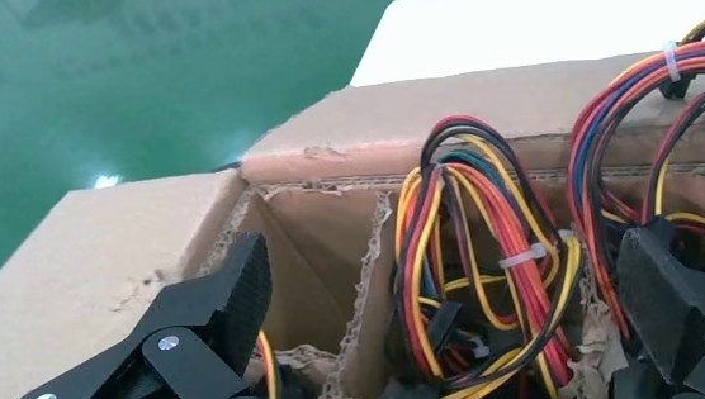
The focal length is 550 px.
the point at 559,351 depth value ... 17 cm
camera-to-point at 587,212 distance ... 19 cm
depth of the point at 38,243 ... 31 cm
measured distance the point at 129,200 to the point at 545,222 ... 21 cm
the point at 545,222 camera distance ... 19 cm
